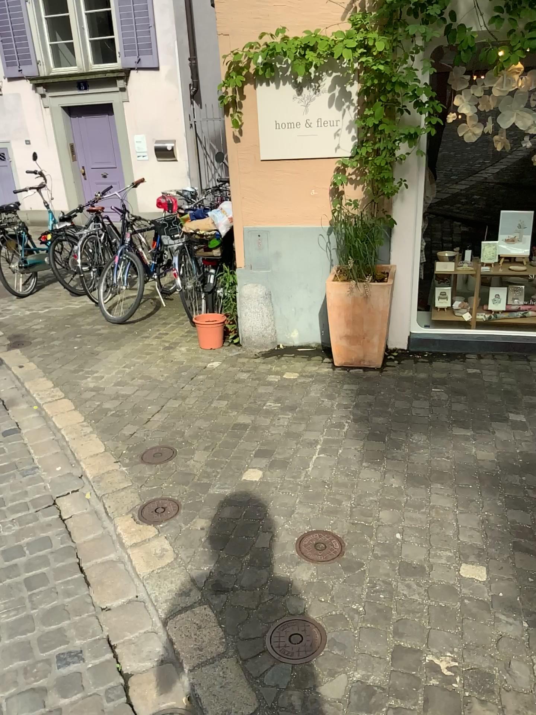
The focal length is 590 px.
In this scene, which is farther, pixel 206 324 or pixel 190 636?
pixel 206 324

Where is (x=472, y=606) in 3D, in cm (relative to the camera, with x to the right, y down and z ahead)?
(67, 84, 195)

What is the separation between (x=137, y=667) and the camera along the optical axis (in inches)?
72.6

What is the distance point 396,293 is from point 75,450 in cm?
235

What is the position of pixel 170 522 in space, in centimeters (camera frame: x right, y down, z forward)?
(-40, 71, 244)

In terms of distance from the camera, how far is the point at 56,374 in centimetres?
419

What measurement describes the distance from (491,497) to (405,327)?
192cm

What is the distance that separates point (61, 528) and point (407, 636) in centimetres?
151

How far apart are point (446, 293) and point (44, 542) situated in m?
3.34

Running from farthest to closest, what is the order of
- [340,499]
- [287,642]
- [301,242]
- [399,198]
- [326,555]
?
[301,242] → [399,198] → [340,499] → [326,555] → [287,642]

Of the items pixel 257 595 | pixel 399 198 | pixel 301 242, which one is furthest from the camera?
pixel 301 242

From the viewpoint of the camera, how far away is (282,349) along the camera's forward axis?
4496mm

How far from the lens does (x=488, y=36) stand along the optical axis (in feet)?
11.1

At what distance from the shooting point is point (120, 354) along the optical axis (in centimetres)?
449

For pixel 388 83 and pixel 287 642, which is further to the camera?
pixel 388 83

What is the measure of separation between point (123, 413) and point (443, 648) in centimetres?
225

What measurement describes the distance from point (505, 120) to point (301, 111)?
1273 millimetres

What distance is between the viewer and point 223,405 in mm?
3537

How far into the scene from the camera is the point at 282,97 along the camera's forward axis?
150 inches

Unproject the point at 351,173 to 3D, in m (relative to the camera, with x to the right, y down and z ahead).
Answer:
(0.56, -1.17, 3.94)

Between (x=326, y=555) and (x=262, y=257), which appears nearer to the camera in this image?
(x=326, y=555)

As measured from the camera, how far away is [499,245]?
4270mm

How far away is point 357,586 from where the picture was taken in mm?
2029
